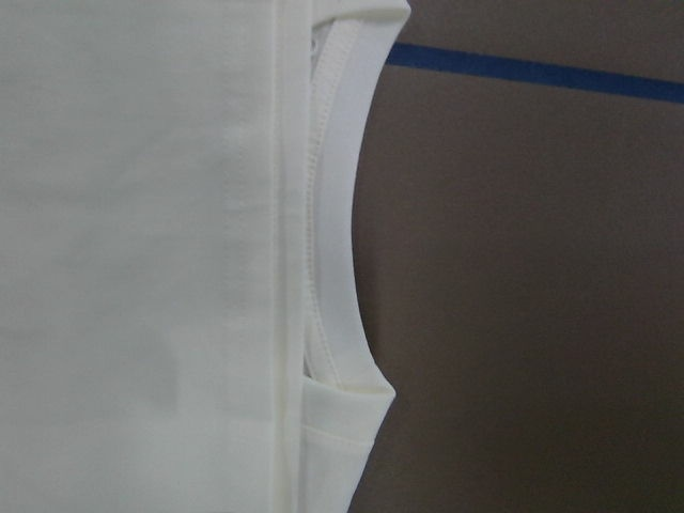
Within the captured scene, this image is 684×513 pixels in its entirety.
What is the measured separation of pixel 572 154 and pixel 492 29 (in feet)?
0.231

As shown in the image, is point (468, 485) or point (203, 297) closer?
point (203, 297)

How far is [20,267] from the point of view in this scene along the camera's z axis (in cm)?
18.1

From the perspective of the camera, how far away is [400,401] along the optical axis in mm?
220

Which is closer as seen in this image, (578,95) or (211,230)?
(211,230)

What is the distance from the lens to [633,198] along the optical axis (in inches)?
9.74

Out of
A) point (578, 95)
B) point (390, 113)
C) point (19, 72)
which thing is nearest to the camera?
point (19, 72)

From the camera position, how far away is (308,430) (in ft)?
0.679

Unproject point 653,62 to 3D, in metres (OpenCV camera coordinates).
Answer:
(0.157, -0.097, 0.249)

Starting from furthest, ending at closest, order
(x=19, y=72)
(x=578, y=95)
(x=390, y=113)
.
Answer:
(x=578, y=95)
(x=390, y=113)
(x=19, y=72)

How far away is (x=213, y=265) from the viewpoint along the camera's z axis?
0.647 feet

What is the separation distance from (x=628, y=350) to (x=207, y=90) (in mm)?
234

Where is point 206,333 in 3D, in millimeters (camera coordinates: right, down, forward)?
(-54, 32, 197)

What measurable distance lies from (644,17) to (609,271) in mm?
129

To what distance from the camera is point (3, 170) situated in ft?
0.587

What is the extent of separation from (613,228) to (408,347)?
12.1 cm

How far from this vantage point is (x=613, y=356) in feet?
0.809

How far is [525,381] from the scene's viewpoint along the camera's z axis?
0.235m

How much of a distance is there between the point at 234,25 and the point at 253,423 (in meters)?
0.161

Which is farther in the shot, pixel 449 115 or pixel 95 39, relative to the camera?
pixel 449 115

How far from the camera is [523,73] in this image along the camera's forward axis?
0.231 m

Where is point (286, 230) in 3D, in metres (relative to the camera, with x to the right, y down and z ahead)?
(-0.023, -0.010, 0.205)

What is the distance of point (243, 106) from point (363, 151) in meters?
0.054
